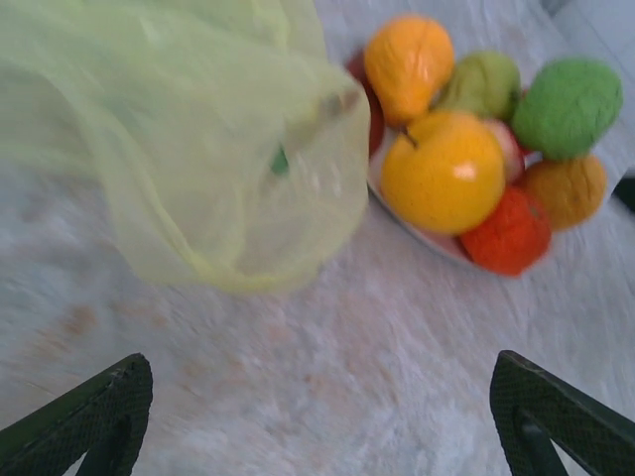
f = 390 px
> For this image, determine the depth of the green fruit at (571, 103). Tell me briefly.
The camera is 0.260 metres from the green fruit at (571, 103).
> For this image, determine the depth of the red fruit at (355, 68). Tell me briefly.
The camera is 0.332 metres from the red fruit at (355, 68).
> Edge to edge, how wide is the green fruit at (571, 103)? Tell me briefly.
Somewhere near 0.059 metres.
